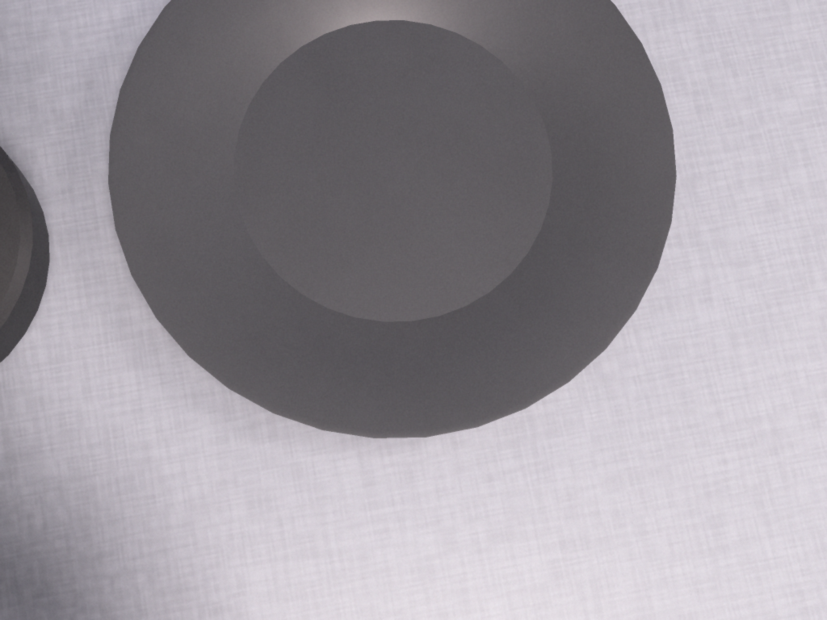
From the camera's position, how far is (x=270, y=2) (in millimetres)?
551

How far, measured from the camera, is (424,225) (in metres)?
0.537

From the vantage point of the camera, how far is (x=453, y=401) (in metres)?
0.508

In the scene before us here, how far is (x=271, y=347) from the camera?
514 millimetres

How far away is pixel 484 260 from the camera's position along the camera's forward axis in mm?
534

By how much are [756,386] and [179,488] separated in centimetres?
25.1

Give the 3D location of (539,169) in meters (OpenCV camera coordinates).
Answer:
(0.056, -0.063, 0.545)

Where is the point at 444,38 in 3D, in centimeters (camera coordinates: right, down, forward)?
(1.4, -12.4, 55.8)

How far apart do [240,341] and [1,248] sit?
0.104 meters

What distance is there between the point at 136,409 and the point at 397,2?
8.57 inches

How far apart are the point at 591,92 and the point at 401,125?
86mm

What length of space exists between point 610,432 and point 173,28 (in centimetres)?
26.1

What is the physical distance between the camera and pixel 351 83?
55.1 centimetres

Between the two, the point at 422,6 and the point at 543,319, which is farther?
the point at 422,6

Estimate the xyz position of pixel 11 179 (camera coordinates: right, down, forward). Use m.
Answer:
(-0.166, -0.054, 0.504)

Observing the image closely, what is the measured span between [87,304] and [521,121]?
208 millimetres

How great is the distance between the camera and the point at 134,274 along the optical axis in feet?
1.685

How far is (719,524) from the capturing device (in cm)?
51.5

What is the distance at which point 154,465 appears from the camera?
20.20 inches

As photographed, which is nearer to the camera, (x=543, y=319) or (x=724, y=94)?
(x=543, y=319)
